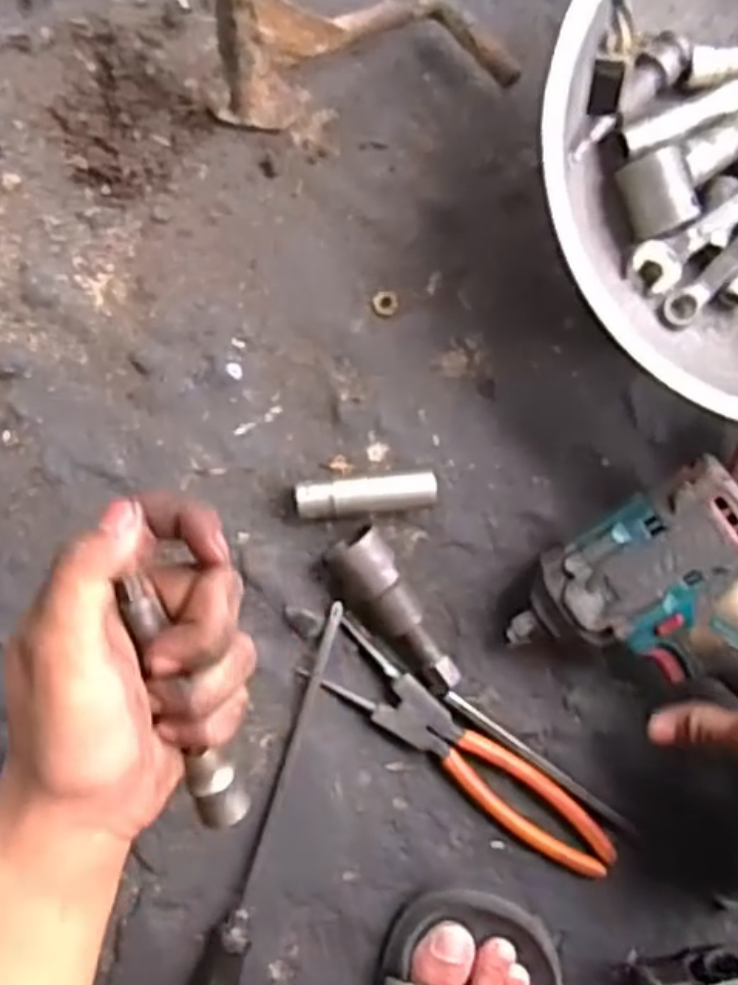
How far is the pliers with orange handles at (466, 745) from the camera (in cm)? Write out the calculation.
Endpoints: (345, 632), (617, 850)
True span ≈ 20.6 cm
Span in pixels = √((617 − 345)² + (850 − 632)²) = 349 px
Focal length ≈ 940 px
Distance = focal length × true span ÷ span in pixels = 940 × 20.6 ÷ 349 = 55.5 cm
